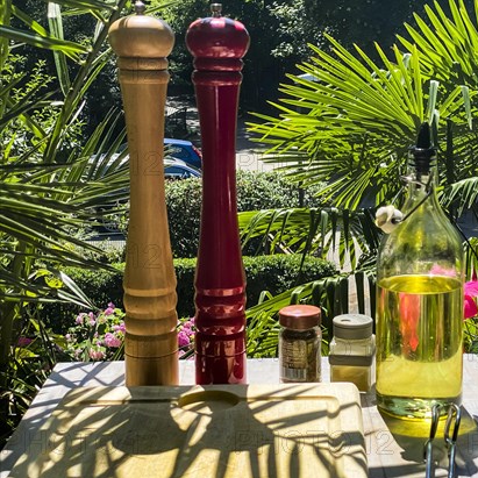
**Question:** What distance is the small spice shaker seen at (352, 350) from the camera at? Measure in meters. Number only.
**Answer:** 1.54

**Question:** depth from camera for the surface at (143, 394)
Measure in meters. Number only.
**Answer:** 1.40

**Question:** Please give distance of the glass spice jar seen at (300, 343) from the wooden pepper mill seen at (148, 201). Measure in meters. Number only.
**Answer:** 0.23

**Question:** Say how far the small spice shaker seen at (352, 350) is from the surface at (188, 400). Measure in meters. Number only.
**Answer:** 0.22

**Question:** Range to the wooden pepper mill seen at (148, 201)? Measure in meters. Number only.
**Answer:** 1.45

